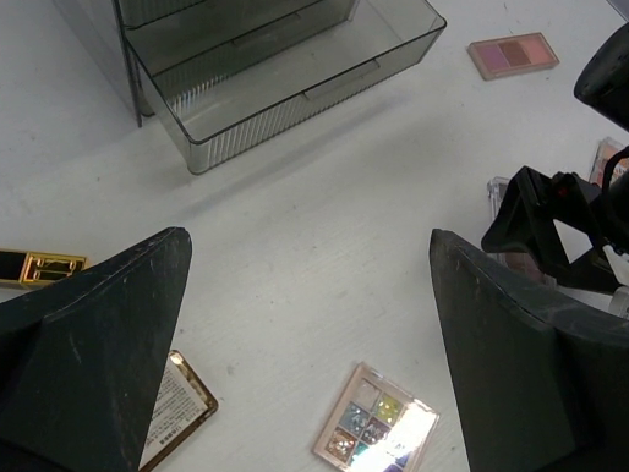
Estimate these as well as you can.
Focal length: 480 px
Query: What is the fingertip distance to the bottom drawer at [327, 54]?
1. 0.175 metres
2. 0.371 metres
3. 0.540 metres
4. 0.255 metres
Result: 2. 0.371 metres
